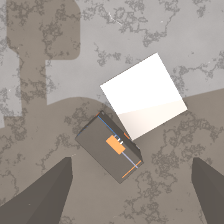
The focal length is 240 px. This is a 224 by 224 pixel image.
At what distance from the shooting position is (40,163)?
31.4 centimetres

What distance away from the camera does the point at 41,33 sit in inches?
11.42

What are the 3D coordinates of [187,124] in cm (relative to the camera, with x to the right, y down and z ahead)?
(9.8, 1.6, 29.9)

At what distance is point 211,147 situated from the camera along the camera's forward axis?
30.2 cm

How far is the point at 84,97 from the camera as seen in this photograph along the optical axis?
299 millimetres

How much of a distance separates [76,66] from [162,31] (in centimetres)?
11.4

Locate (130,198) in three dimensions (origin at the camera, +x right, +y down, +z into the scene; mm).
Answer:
(25, 116, 316)

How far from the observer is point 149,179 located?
1.022ft

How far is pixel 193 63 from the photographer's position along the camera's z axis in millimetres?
288

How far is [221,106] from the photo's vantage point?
11.58 inches

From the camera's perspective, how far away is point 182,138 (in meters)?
0.302

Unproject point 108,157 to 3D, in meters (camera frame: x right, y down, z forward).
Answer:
(-0.003, 0.048, 0.252)

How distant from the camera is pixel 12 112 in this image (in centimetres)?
30.5
